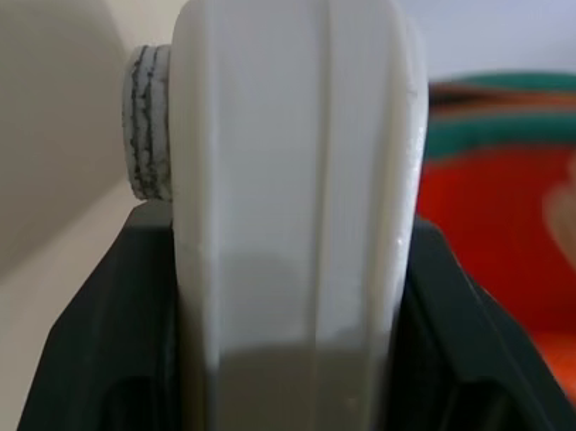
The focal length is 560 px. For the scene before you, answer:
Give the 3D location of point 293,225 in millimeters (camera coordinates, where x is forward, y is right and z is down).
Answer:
(63, 1, 1)

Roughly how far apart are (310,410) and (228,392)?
0.39 inches

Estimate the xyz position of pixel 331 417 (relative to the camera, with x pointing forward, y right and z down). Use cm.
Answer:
(6.9, 0.5, 2.4)

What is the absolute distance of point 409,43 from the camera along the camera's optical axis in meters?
0.064

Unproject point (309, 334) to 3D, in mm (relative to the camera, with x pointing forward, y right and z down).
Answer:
(65, 2, 13)

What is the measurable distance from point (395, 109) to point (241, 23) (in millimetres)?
20

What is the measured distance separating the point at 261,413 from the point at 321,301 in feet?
0.053

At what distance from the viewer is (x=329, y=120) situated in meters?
0.062

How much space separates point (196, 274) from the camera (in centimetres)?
6.3

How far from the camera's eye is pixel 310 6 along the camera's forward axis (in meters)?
0.063

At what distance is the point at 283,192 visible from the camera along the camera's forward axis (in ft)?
0.204

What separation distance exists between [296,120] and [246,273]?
1.8 centimetres

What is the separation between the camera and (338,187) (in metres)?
0.063

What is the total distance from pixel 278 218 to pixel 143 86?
2.5 cm

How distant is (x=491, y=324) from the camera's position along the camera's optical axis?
0.214 feet

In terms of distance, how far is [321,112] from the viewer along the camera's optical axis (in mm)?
62

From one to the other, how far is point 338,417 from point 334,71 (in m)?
0.041

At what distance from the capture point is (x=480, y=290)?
2.77 inches
